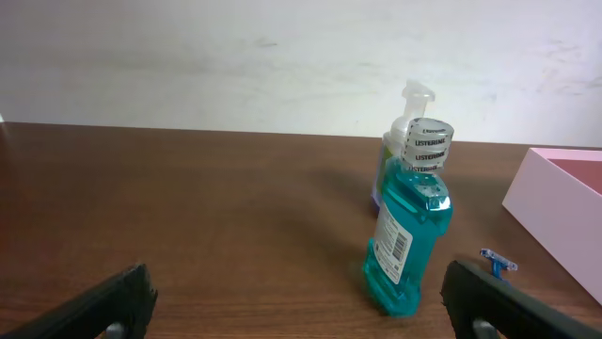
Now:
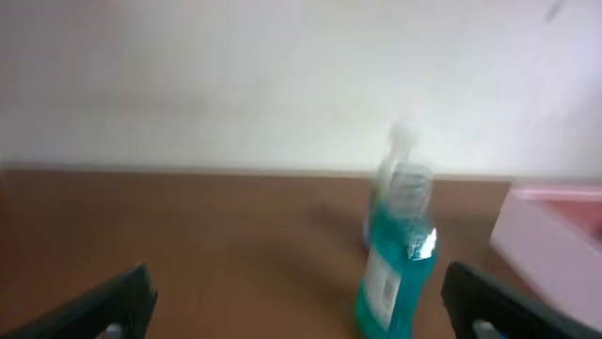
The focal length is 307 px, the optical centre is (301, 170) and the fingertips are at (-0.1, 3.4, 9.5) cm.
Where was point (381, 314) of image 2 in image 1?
[391, 273]
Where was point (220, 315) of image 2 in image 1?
[226, 275]
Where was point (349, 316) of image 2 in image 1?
[357, 276]
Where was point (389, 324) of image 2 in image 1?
[399, 282]
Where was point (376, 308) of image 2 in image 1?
[386, 267]
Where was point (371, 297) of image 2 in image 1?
[380, 255]
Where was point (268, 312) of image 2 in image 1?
[275, 271]
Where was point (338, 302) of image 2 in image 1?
[346, 263]
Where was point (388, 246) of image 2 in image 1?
[402, 203]
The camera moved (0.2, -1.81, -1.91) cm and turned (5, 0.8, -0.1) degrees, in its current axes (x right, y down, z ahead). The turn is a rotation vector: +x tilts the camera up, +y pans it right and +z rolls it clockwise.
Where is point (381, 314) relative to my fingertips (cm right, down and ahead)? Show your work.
Same point in image 1: (391, 273)
Lens distortion: small
Without the rotation = (391, 273) rotated by (-5, -0.8, 0.1) degrees = (389, 303)
Shift in y = 303 − 314 = -11 px
Pixels from centre = 303 − 170 = 133 px
Depth = (focal length × move down − pixels from centre × move ahead) / shift = (307 × (-1.81) − 133 × (-1.91)) / (-11) = (-555.67 − (-254.03)) / (-11) = -301.64 / (-11) = 27.4 cm
Right of the camera ≈ 7.2 cm
Down from the camera ≈ 13.1 cm
Offset = (right, down, depth) − fingertips = (7.2, 13.1, 27.4) − (-0.1, 3.4, 9.5) = (7.3, 9.7, 17.9) cm
Would closing now pinch that exact spot? no
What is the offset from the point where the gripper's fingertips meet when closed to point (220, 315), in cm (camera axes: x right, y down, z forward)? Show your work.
Same point in image 1: (226, 275)
Lens distortion: small
Without the rotation = (226, 275) rotated by (-5, -0.8, 0.1) degrees = (219, 306)
Shift in y = 306 − 315 = -9 px, too small to triangulate
Depth ≈ 30.7 cm
Right of the camera ≈ -8.2 cm
Down from the camera ≈ 14.7 cm
Offset = (right, down, depth) − fingertips = (-8.2, 14.7, 30.7) − (-0.1, 3.4, 9.5) = (-8.1, 11.3, 21.2) cm
Would closing now pinch that exact spot? no
